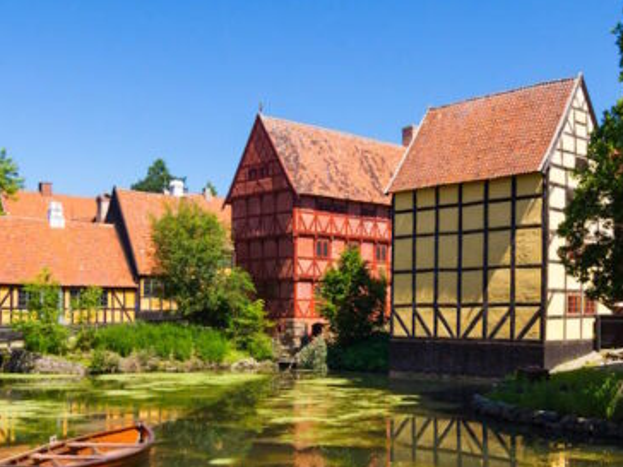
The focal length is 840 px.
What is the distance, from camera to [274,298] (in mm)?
46008

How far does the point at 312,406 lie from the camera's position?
87.2 ft

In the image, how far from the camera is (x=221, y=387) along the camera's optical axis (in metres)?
33.1

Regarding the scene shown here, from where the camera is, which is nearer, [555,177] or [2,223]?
[555,177]

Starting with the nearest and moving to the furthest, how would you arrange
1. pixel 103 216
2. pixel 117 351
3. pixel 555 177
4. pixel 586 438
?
pixel 586 438 < pixel 555 177 < pixel 117 351 < pixel 103 216

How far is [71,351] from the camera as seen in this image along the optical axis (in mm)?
39503

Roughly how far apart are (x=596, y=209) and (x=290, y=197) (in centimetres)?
2494

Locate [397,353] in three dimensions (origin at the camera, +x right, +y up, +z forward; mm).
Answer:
(3758, -5208, 36221)

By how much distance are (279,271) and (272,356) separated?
492 centimetres

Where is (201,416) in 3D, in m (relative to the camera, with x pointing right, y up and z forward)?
(-3.21, -5.35, 24.78)

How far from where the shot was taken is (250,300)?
4677 centimetres

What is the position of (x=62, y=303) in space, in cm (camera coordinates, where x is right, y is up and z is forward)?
(-1308, -371, 4531)

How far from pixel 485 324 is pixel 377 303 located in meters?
9.79

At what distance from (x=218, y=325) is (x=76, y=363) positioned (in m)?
7.94

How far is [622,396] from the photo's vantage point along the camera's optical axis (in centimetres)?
2105

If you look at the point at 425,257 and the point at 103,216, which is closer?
the point at 425,257

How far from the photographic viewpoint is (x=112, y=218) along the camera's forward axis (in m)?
52.7

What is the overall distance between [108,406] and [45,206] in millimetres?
39547

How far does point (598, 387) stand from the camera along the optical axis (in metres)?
22.4

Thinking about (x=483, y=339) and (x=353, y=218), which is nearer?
(x=483, y=339)

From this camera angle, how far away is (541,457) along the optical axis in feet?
59.1

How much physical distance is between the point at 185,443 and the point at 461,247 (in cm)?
1674

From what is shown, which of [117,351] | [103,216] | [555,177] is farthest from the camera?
[103,216]
